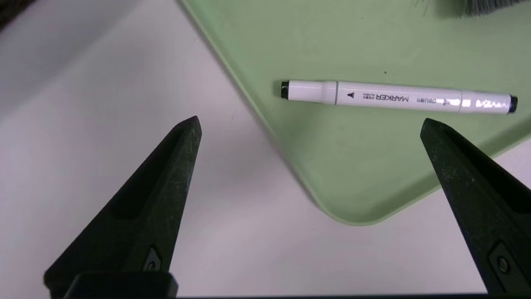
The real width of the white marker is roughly fifteen millimetres.
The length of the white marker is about one hundred fifty-one millimetres.
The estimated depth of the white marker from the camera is one hundred ninety millimetres.
